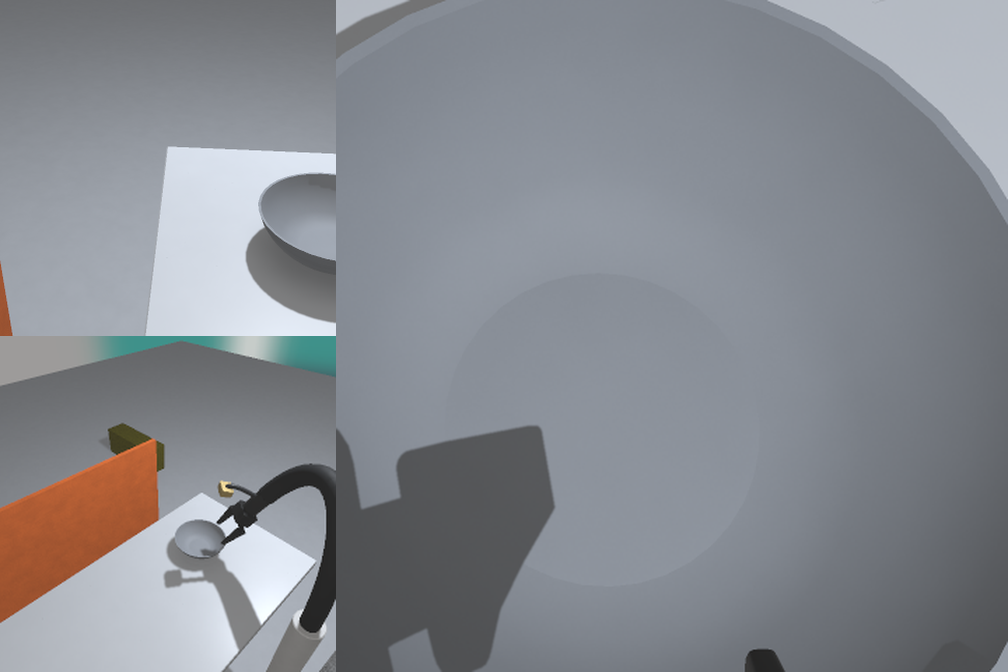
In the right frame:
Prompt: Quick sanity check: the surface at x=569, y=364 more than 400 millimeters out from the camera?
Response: no

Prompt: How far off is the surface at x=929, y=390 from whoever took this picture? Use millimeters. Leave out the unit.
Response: 269

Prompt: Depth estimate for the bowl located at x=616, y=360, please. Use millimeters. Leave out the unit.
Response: 279

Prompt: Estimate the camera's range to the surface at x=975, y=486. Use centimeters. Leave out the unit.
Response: 25.6

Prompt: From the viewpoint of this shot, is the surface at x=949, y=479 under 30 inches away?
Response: yes

